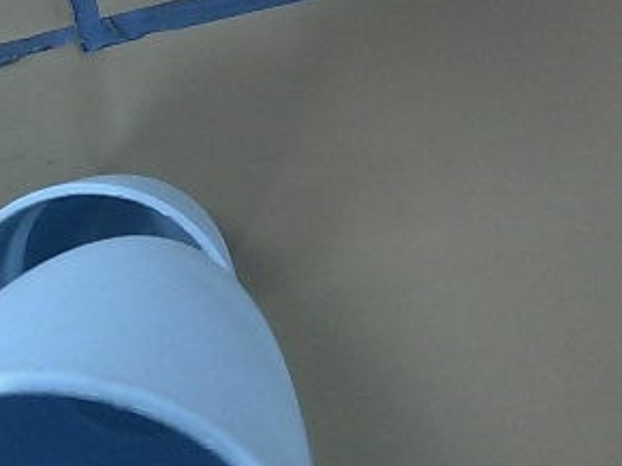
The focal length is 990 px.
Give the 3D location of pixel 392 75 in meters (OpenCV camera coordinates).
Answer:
(0.028, -0.054, 0.342)

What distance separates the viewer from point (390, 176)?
34.8cm

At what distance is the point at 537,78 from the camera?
1.126 ft

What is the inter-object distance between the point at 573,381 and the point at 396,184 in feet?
0.314

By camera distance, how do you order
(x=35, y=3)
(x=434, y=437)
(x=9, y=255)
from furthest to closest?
(x=434, y=437) → (x=35, y=3) → (x=9, y=255)

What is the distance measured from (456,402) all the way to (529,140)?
9.8 centimetres

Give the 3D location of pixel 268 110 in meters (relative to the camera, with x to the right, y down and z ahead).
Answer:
(-0.015, -0.043, 0.343)

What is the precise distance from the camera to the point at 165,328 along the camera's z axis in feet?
0.509

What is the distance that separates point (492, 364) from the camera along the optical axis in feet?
1.183

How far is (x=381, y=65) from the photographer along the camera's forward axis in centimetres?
34.1

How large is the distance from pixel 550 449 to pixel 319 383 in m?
0.087

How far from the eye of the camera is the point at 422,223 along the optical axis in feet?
1.152

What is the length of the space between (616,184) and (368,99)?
91mm

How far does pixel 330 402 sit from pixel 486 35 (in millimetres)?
141

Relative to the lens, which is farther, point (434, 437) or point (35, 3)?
point (434, 437)

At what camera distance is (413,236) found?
0.352 metres

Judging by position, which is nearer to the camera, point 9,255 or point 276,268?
point 9,255

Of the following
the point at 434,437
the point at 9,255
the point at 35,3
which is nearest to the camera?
the point at 9,255

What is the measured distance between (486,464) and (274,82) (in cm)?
15.8

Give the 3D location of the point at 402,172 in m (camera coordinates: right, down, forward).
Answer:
(0.032, -0.021, 0.348)

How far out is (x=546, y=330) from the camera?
0.359 meters

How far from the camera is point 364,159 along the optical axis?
347 mm
